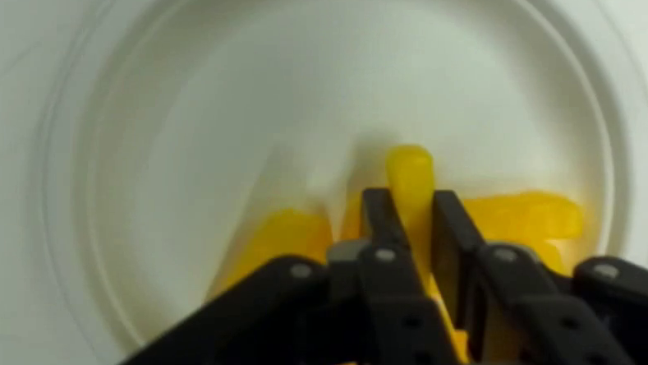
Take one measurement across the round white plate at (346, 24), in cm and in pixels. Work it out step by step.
True size ≈ 17.7 cm
Edge pixels: (43, 161), (627, 50)
Size in pixels = sqrt((627 - 43)^2 + (161 - 50)^2) = 594 px
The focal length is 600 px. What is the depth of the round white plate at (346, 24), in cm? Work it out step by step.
Depth = focal length * true size / size in pixels = 600 * 17.7 / 594 = 17.9 cm
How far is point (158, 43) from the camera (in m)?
0.177
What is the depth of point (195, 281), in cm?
19.3
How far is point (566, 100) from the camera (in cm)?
17.7
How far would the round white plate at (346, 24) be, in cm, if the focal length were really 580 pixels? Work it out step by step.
Depth = focal length * true size / size in pixels = 580 * 17.7 / 594 = 17.3 cm
